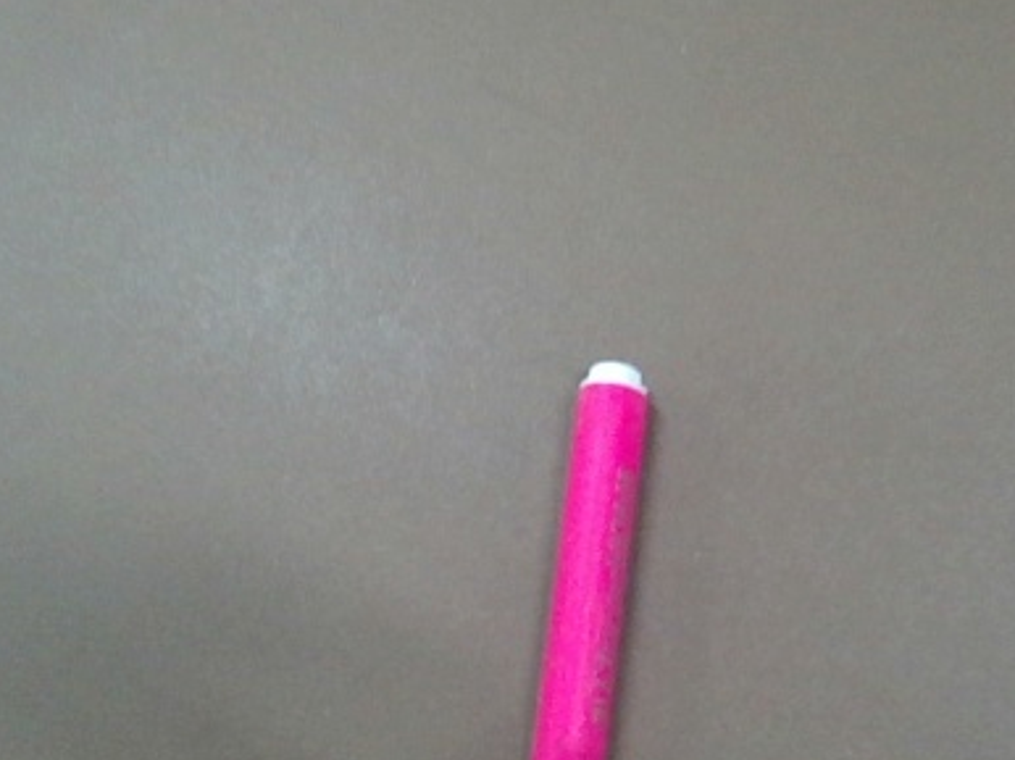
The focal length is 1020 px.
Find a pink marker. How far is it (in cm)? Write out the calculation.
Pixel: (585, 677)
Endpoints: (539, 676), (615, 685)
Span in the image = sqrt((615 - 539)^2 + (685 - 676)^2) = 77 px
True span: about 1.6 cm
Depth = focal length * true span / span in the image = 1020 * 1.6 / 77 = 21.2 cm
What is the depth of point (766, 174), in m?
0.240
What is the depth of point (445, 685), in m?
0.227
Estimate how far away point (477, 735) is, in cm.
22.3
